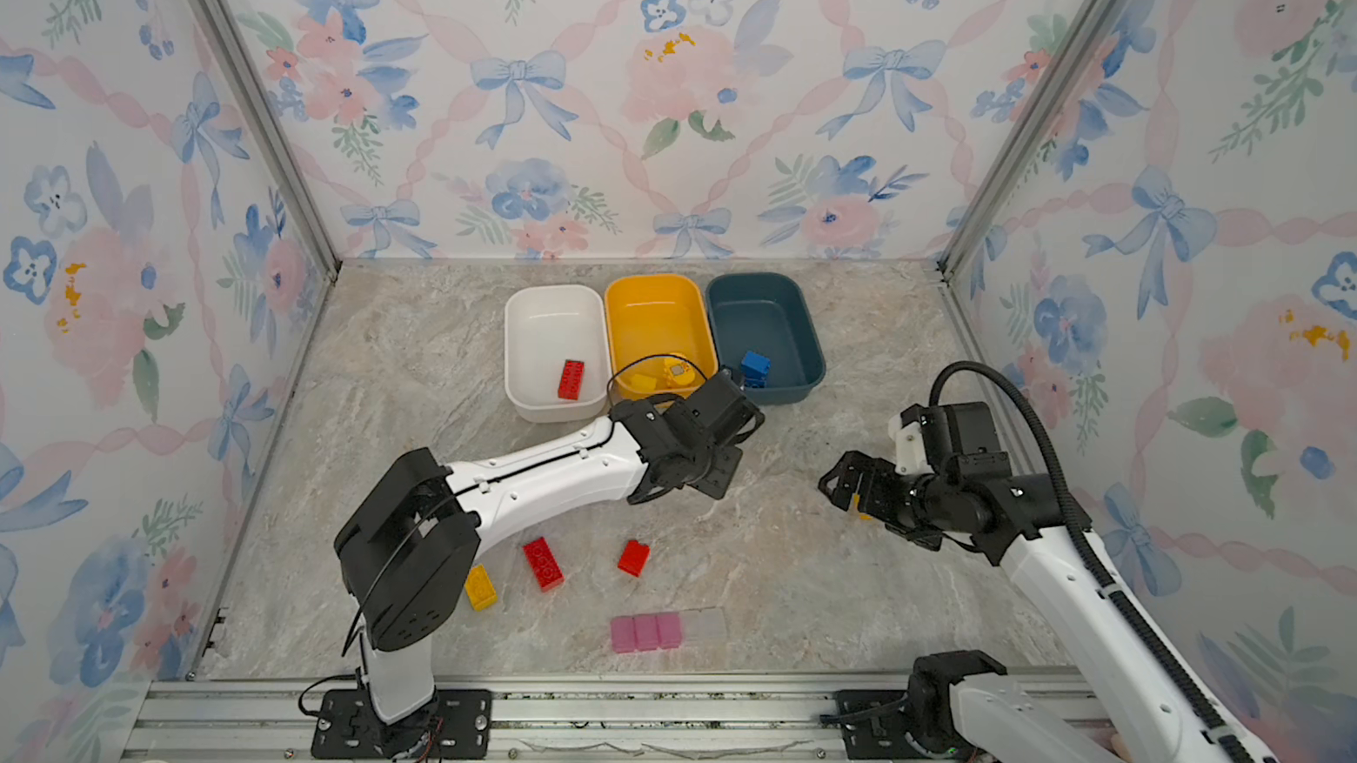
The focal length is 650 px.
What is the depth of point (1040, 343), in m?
1.026
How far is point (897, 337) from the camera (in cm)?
112.5
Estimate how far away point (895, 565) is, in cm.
87.9
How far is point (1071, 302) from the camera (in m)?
0.964
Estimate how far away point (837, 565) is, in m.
0.880
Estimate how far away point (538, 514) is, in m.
0.520
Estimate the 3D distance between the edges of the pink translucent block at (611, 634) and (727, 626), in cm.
14.8
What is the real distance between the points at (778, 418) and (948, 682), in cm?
43.4
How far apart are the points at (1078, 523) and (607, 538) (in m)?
0.548
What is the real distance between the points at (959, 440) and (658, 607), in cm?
43.2
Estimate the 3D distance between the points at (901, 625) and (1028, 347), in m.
0.518
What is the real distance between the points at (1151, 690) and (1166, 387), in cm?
51.0
